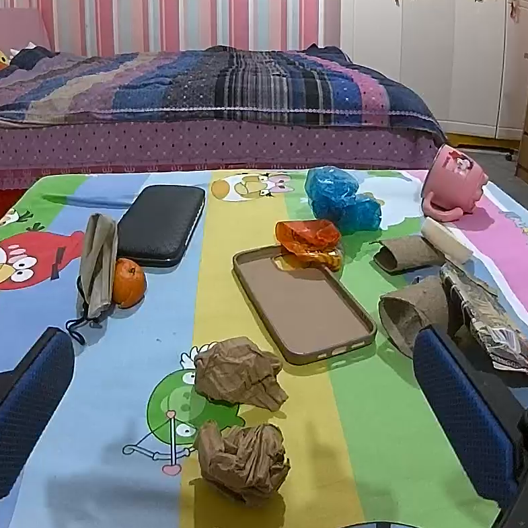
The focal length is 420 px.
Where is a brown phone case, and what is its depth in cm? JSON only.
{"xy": [300, 301], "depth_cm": 33.9}
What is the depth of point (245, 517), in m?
0.174
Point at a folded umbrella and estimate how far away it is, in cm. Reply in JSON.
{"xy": [98, 268], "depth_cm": 31.6}
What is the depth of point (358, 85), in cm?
123.1
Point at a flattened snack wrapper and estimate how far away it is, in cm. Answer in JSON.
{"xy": [483, 317], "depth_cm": 24.4}
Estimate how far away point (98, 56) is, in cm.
298.2
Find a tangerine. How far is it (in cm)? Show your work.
Pixel: (129, 283)
Endpoints: (127, 308), (132, 260)
Span in pixels = sqrt((132 - 127)**2 + (308 - 260)**2) = 48 px
Physical span ~ 4.1 cm
Distance = focal length * physical span / span in pixels = 420 * 4.1 / 48 = 35.9 cm
